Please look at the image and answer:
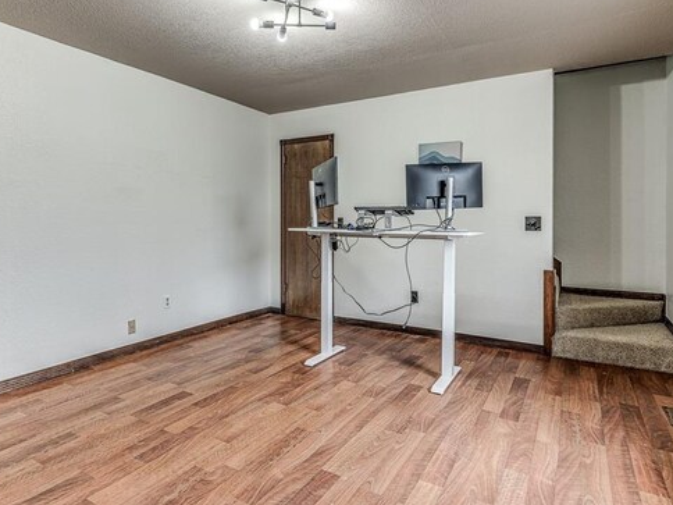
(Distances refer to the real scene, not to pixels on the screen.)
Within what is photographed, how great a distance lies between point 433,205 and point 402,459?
5.73ft

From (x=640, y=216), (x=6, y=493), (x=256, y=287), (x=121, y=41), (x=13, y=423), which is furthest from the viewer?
(x=256, y=287)

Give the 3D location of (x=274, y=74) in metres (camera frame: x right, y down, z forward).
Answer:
(-0.54, -1.53, 3.70)

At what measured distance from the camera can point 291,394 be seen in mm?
2837

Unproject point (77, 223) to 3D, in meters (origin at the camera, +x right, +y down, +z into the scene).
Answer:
(-1.92, -0.22, 3.15)

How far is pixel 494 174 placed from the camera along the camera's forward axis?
3.98 meters

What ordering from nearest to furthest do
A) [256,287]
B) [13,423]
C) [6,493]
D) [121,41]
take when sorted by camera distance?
[6,493] < [13,423] < [121,41] < [256,287]

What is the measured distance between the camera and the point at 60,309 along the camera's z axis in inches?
121

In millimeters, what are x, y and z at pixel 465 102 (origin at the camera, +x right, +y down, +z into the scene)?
(1168, -1380, 4058)

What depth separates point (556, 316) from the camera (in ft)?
12.6

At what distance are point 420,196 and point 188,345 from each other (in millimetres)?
2348

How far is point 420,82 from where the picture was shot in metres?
4.01

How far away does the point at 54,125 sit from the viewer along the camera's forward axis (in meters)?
2.97

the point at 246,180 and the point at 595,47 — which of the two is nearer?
the point at 595,47

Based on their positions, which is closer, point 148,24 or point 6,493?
point 6,493

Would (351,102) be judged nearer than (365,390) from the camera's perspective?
No

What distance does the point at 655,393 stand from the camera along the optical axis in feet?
9.76

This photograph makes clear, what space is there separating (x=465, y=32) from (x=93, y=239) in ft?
9.99

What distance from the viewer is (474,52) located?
129 inches

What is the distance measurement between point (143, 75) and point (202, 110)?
710 millimetres

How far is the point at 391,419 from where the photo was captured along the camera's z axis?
8.30 ft

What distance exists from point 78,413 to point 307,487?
149 centimetres

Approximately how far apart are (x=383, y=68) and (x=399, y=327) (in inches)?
95.6
